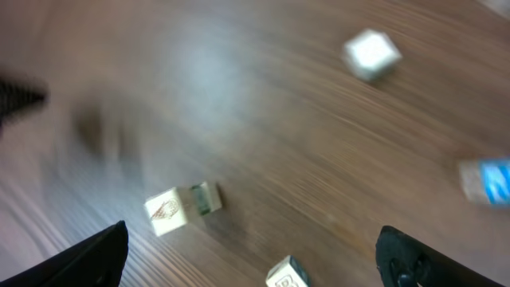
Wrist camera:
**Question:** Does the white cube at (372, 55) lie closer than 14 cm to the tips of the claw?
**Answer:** no

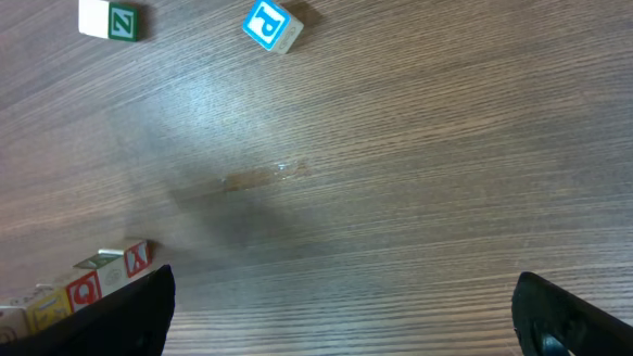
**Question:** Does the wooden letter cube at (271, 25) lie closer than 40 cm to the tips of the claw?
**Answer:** yes

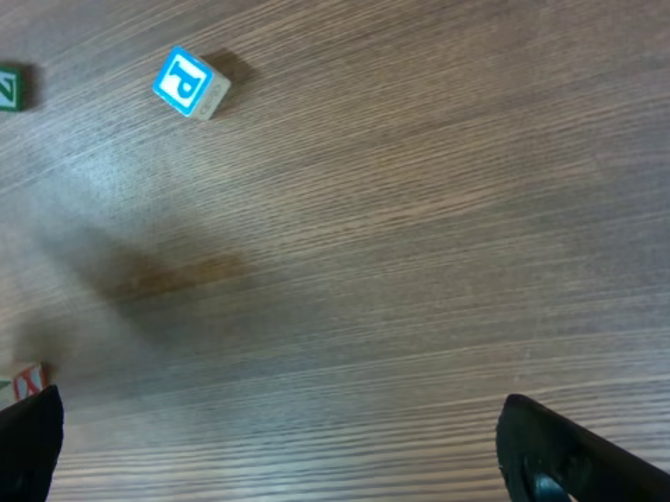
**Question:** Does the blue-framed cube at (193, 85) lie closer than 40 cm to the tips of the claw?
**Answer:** yes

